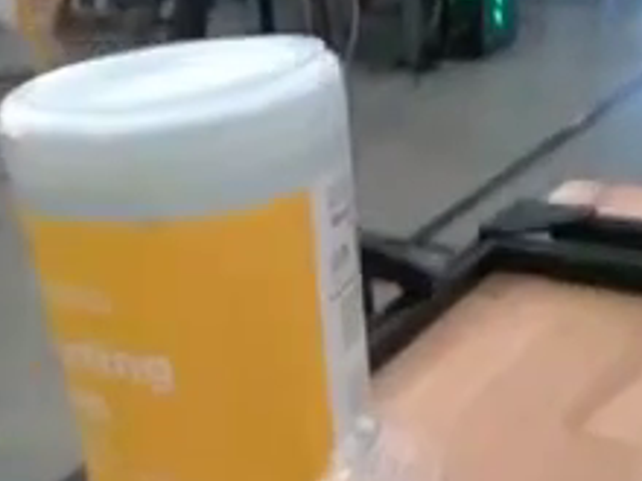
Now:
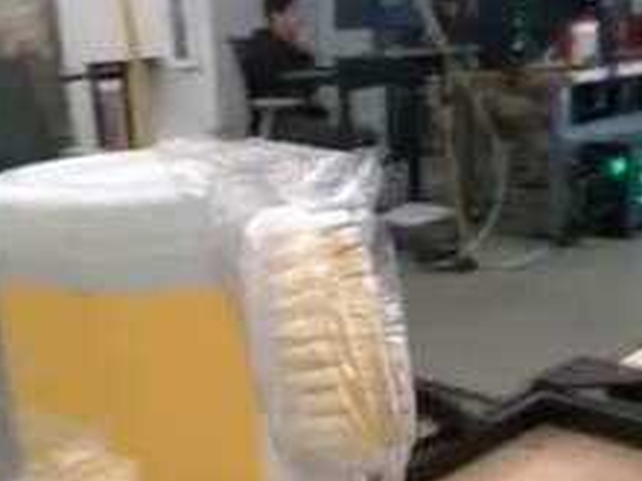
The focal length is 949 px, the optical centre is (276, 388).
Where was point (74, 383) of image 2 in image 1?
[134, 316]
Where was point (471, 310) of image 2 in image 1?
hidden
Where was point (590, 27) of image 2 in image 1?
out of view
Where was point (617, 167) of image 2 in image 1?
out of view
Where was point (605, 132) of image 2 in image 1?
out of view
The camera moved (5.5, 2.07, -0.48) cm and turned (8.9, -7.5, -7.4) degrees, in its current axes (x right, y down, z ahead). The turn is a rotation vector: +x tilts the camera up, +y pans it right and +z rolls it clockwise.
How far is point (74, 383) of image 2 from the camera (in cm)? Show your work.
Same point in image 1: (134, 316)
Lens distortion: small
With the camera's turn undone = (134, 316) rotated by (-8.9, 7.5, 7.4) degrees = (260, 454)
Parallax in x = 260 - 74 = 186 px
Pixels from centre = 260 - 276 = -16 px
Depth = (focal length * move right - pixels from centre * move ahead) / parallax = (949 * 5.5 - (-16) * (-0.48)) / 186 = (5219.5 - 7.68) / 186 = 5211.82 / 186 = 28.0 cm
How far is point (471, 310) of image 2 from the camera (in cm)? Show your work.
Same point in image 1: hidden, so can't triangulate
Depth: about 358.5 cm
